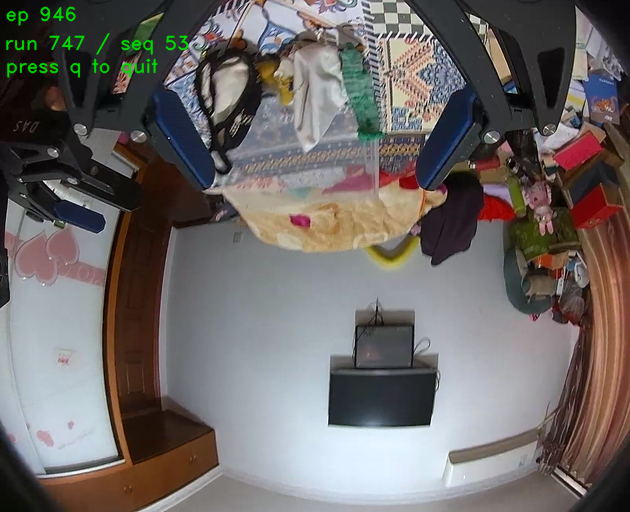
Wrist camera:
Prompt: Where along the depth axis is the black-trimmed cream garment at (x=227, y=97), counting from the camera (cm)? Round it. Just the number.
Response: 21

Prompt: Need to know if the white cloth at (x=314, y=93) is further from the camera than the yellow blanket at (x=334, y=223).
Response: no

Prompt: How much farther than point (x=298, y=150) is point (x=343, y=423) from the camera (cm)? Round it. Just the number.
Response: 100

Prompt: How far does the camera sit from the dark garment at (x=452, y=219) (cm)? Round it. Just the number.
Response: 83

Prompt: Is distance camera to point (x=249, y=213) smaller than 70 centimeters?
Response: no

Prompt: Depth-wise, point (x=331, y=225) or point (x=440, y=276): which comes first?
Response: point (x=331, y=225)

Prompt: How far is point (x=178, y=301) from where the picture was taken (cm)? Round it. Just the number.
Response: 212

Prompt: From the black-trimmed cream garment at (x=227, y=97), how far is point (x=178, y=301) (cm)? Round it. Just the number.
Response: 237

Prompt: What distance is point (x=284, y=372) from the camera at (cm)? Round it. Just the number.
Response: 168

